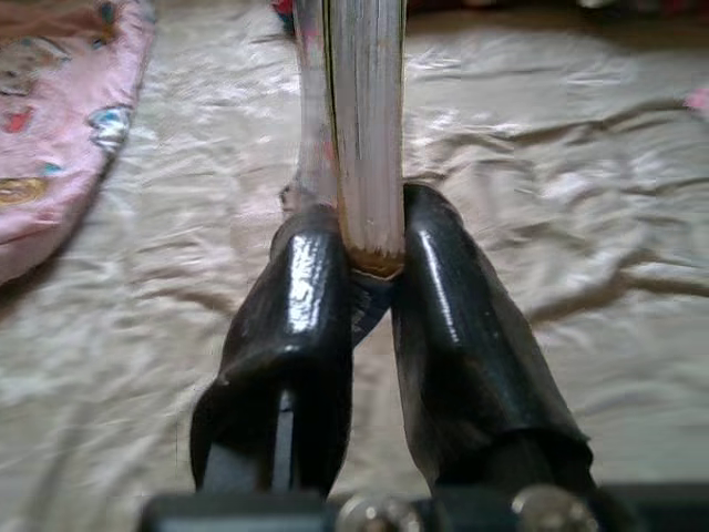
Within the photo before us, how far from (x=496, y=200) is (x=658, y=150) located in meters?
0.28

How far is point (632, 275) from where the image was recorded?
0.50 metres

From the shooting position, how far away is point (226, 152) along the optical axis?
2.352ft

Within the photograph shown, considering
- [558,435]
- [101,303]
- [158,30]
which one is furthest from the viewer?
[158,30]

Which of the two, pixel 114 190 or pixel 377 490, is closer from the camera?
pixel 377 490

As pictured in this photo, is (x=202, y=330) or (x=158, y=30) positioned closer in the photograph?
(x=202, y=330)

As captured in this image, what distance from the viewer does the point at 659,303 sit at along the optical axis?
18.72 inches

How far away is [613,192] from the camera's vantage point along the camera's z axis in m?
0.60

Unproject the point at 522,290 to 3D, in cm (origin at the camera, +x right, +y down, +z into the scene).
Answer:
(19.9, 3.1, 49.9)

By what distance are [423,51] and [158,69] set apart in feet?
1.79

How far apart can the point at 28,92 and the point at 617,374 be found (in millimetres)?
1046

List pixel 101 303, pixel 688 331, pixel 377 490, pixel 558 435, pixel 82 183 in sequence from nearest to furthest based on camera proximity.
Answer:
pixel 558 435 < pixel 377 490 < pixel 688 331 < pixel 101 303 < pixel 82 183

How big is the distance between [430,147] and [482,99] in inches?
6.60

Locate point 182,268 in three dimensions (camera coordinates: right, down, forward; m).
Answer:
(-0.209, 0.007, 0.560)

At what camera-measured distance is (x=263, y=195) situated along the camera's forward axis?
64.5 centimetres

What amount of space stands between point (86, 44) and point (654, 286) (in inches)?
44.47

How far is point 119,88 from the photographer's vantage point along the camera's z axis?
2.657ft

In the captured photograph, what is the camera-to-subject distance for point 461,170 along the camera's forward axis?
0.65 m

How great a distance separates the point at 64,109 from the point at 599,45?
1.01 m

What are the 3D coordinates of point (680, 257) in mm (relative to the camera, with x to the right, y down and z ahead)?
(396, -7, 515)

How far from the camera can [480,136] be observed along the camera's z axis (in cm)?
69.5

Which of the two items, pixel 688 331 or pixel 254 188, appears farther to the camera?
pixel 254 188

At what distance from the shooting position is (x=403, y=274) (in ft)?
0.23
